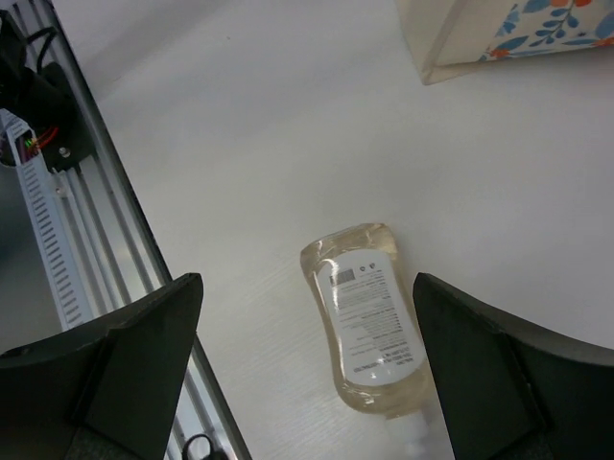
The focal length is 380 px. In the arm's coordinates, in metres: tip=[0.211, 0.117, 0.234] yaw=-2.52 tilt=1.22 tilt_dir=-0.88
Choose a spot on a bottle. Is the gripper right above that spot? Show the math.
Bottle: pixel (352, 270)
Spot straight below the gripper: (350, 328)
Error right in the picture ≈ 0.004 m
Error up in the picture ≈ 0.049 m
Picture right, in the arm's axes = (cos(yaw), sin(yaw)) = (cos(-2.52), sin(-2.52)) = (-0.813, -0.582)
Picture up, in the arm's axes = (-sin(yaw), cos(yaw)) = (0.582, -0.813)
Move = error right * picture right + error up * picture up = 0.004 * (-0.813, -0.582) + 0.049 * (0.582, -0.813) = (0.025, -0.042) m
Goal = tip + move = (0.211, 0.117) + (0.025, -0.042) = (0.236, 0.075) m
Length of the move = sqrt(0.025^2 + (-0.042)^2) = 0.049 m
Lined up (within 0.02 m)? 0.049 >= 0.02, so no
